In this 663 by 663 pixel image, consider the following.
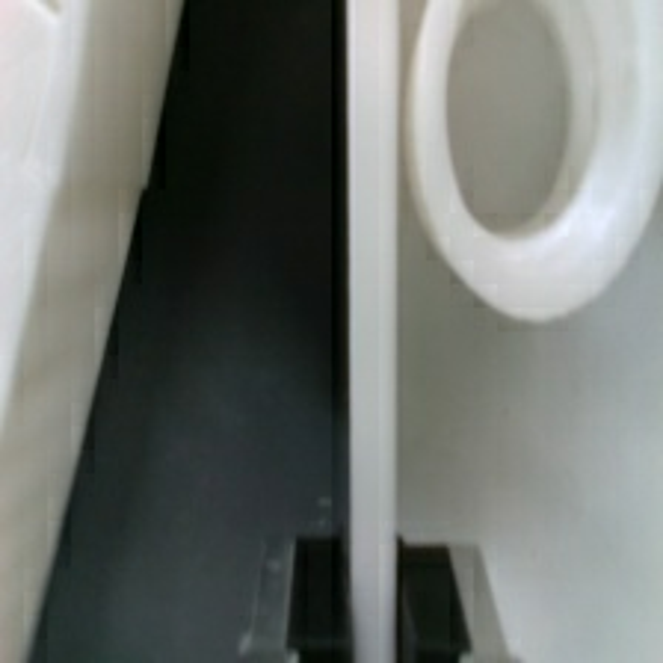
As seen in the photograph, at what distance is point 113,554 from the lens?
0.13 metres

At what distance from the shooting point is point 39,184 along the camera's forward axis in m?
0.09

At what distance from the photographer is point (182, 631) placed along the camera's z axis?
0.13 m

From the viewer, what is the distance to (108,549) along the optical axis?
13.0 cm

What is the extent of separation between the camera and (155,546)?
0.13m
